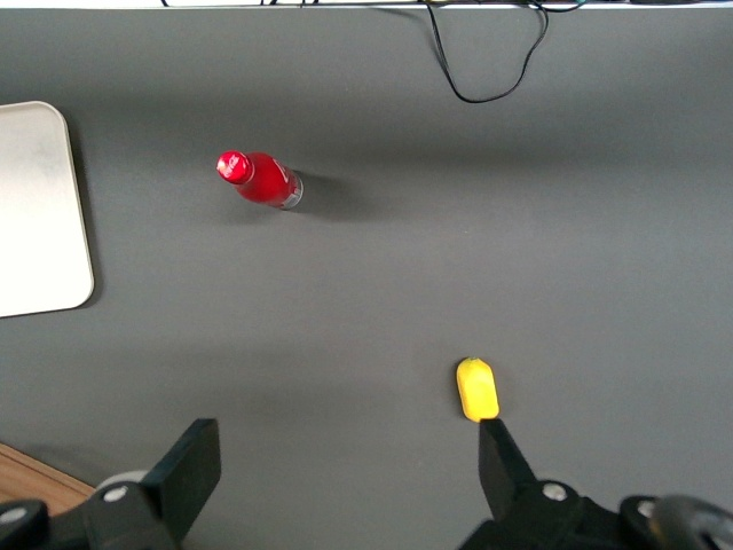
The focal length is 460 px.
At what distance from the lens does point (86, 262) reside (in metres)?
0.60

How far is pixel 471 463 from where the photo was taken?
2.101 ft

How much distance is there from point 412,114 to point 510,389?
0.39 m

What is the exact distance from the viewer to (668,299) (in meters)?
0.61

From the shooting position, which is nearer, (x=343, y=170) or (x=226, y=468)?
(x=343, y=170)

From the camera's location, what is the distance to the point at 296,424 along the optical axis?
0.63 metres

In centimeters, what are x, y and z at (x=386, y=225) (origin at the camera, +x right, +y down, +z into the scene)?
(1.7, -6.1, 59.9)

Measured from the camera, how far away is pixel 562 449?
2.077ft

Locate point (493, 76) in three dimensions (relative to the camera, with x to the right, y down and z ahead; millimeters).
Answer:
(152, -248, 580)

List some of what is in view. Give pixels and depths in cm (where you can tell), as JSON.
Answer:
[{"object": "small red bottle", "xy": [261, 179], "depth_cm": 44.0}, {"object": "cream-white tray", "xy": [34, 206]}]

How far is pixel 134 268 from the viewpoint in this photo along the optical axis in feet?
2.00

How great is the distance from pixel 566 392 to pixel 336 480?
1.120 ft

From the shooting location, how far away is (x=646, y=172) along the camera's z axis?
1.947 feet

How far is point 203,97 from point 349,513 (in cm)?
59.8

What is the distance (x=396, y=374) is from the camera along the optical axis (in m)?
0.62

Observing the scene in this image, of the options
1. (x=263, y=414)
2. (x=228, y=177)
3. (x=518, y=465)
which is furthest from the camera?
(x=263, y=414)

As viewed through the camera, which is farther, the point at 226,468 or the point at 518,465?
the point at 226,468

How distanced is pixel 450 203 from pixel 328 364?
0.895 ft
